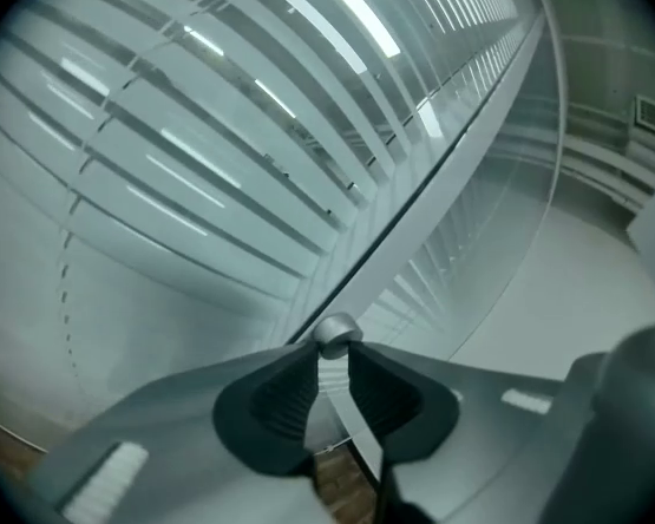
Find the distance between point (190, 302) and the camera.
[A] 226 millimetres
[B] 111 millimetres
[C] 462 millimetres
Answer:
[B]
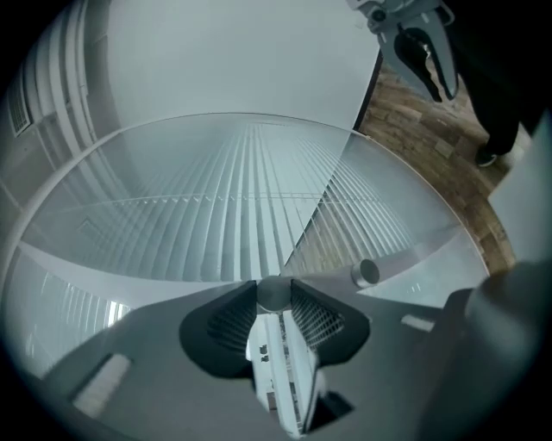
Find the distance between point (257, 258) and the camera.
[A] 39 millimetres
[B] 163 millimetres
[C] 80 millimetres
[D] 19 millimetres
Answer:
[B]
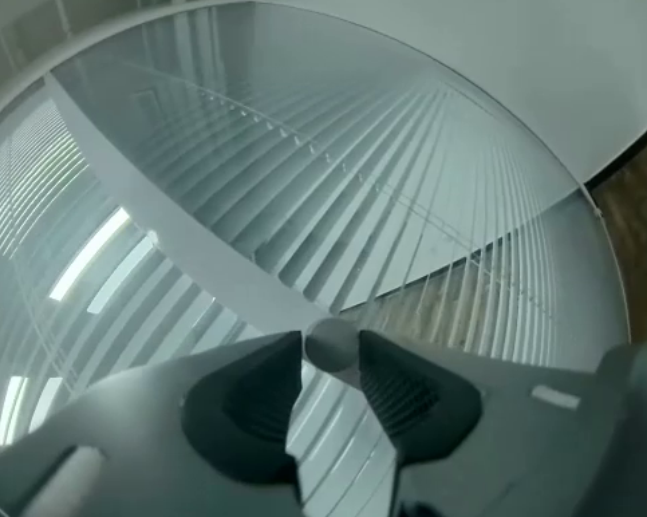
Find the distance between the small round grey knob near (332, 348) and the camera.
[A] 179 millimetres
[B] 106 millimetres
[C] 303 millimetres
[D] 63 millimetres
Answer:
[B]
